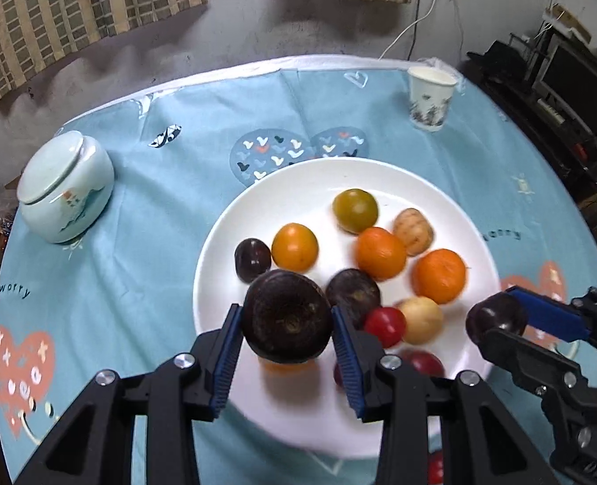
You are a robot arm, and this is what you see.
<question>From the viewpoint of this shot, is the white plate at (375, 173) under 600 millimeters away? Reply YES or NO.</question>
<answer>YES</answer>
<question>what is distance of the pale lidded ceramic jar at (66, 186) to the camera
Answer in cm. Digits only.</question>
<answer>19.3</answer>
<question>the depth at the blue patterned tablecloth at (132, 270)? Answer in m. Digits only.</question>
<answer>0.219</answer>
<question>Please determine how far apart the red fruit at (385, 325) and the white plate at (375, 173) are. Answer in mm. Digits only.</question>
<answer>152</answer>
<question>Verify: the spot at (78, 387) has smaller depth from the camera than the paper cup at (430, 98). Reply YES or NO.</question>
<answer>YES</answer>
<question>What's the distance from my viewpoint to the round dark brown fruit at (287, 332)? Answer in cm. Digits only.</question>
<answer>10.6</answer>
